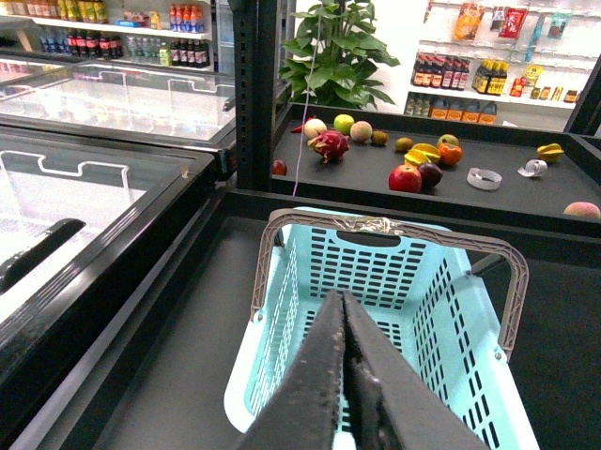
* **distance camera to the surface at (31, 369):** 41.0 centimeters.
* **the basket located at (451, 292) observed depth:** 55.0 centimeters.
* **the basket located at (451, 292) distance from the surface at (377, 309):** 18.8 centimeters.
